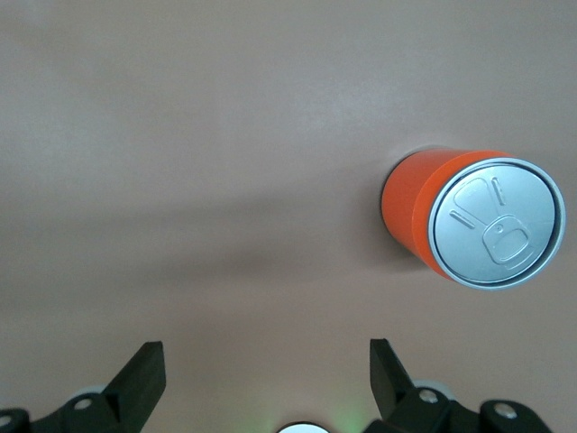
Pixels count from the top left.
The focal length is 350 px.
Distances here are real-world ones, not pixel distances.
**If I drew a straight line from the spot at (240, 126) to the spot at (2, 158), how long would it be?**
419 mm

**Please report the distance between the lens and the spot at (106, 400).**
117 mm

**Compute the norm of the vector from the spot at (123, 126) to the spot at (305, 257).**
385 mm

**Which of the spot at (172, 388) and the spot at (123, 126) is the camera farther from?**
The spot at (172, 388)

